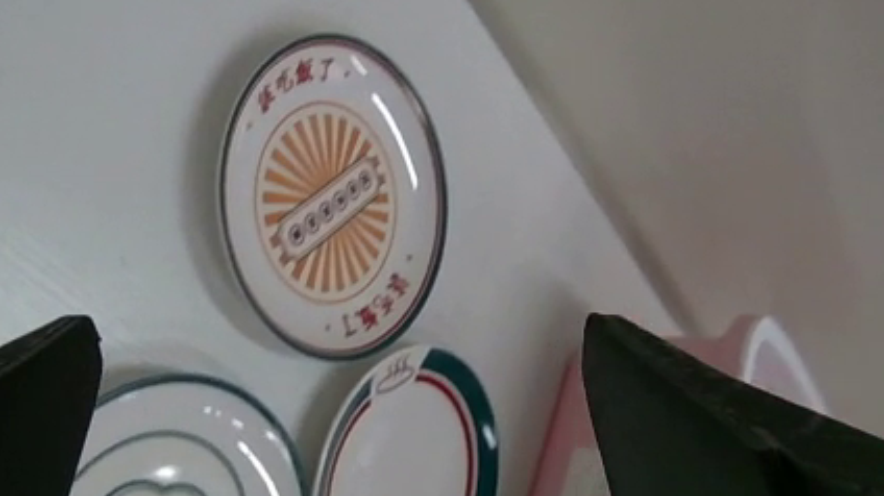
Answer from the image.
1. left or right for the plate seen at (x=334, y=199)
left
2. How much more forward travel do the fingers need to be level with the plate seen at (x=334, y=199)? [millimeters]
226
